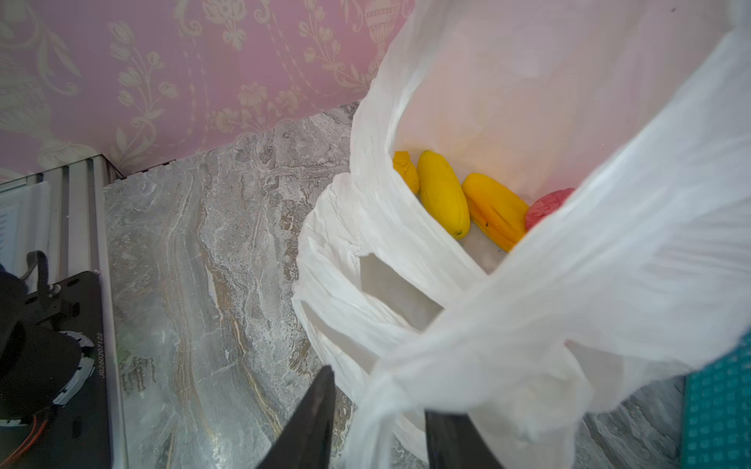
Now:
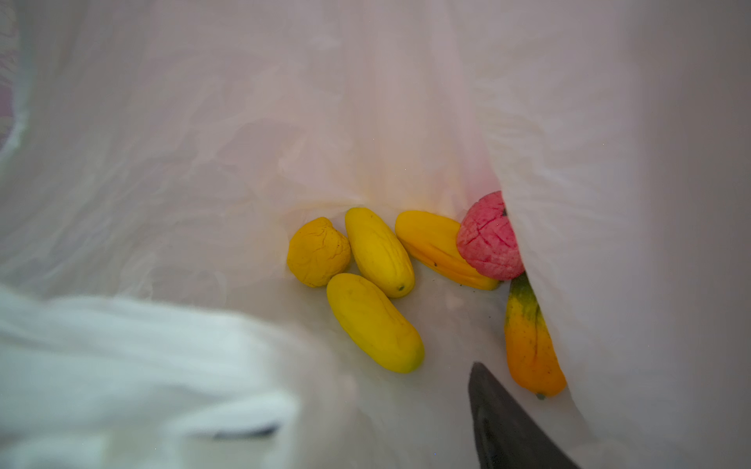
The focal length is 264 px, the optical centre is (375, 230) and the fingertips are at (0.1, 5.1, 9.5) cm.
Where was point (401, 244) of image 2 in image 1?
[465, 198]
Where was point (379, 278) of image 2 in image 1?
[444, 218]
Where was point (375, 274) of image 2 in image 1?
[441, 214]
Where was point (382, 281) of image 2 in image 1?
[446, 221]
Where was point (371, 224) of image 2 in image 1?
[446, 172]
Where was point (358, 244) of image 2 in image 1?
[433, 185]
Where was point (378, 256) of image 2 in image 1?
[449, 201]
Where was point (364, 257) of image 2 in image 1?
[436, 197]
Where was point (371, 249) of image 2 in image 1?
[445, 194]
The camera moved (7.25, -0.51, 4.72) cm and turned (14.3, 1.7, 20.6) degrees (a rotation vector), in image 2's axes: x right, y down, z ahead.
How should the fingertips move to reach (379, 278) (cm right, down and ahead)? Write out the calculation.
Match in image 1: (444, 218)
Lens distortion: small
Corrected for the turn = (444, 218) rotated by (-14.3, -1.7, -20.6) degrees = (440, 261)
Shift in x = 440 - 379 = 61 px
Pixels from centre = 440 - 375 = 65 px
Depth = (focal length * move right - pixels from centre * move ahead) / shift = (264 * 7.25 - 65 * 4.72) / 61 = (1914 - 306.8) / 61 = 1607.2 / 61 = 26.3 cm
Right of the camera ~ 0.4 cm
Down from the camera ~ 4.4 cm
From the fingertips = (right, down, depth) - fingertips = (0.4, 4.4, 26.3) - (0.1, 5.1, 9.5) = (0.3, -0.7, 16.8) cm
Between the fingers? no
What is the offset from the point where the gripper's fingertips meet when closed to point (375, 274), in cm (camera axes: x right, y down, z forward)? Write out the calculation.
Match in image 1: (441, 214)
Lens distortion: small
Corrected for the turn = (441, 214) rotated by (-14.3, -1.7, -20.6) degrees = (435, 258)
Shift in x = 435 - 375 = 60 px
Pixels from centre = 435 - 375 = 60 px
Depth = (focal length * move right - pixels from centre * move ahead) / shift = (264 * 7.25 - 60 * 4.72) / 60 = (1914 - 283.2) / 60 = 1630.8 / 60 = 27.2 cm
Right of the camera ~ 0.0 cm
Down from the camera ~ 4.3 cm
From the fingertips = (right, down, depth) - fingertips = (0.0, 4.3, 27.2) - (0.1, 5.1, 9.5) = (-0.1, -0.8, 17.7) cm
Between the fingers? no
